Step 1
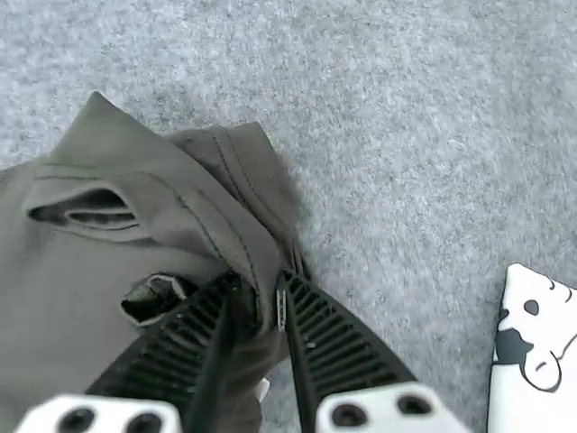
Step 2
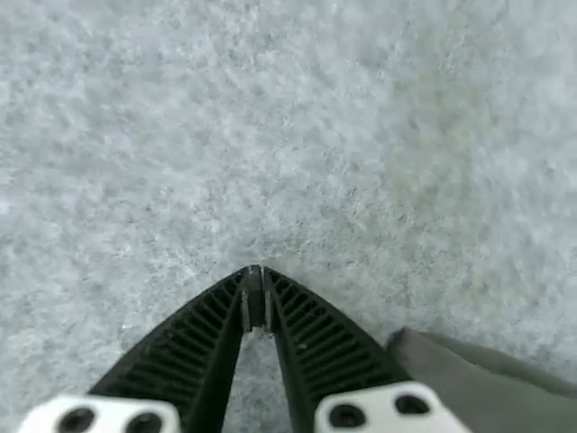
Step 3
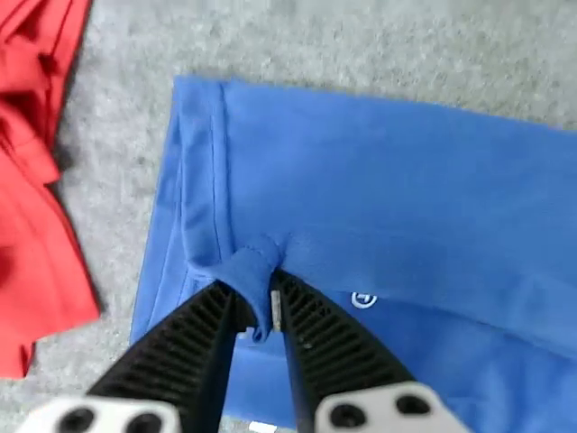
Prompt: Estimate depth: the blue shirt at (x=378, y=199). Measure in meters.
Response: 0.165 m

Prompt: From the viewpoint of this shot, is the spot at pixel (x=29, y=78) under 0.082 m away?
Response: no

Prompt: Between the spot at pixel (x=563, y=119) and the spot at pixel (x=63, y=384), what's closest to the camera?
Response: the spot at pixel (x=563, y=119)

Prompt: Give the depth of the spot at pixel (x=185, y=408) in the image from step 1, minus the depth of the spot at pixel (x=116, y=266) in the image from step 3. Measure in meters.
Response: -0.116 m

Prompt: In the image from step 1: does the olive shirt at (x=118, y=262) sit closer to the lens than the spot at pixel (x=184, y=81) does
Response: yes

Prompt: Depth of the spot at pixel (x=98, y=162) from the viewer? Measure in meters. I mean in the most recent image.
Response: 0.178 m

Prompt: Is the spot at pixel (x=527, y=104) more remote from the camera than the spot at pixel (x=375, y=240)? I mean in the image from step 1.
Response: yes

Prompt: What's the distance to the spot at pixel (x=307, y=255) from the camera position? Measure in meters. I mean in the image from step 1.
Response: 0.229 m

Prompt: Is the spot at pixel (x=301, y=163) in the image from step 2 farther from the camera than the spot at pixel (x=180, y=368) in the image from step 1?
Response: yes

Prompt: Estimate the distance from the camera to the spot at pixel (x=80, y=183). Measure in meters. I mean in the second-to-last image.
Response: 0.120 m

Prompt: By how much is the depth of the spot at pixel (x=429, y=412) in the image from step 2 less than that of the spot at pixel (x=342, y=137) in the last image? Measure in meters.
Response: 0.090 m

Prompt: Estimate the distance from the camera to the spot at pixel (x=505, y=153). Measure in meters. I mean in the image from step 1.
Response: 0.279 m

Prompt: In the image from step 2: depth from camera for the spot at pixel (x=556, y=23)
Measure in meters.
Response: 0.144 m

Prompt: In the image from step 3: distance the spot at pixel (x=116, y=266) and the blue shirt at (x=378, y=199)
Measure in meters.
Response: 0.124 m

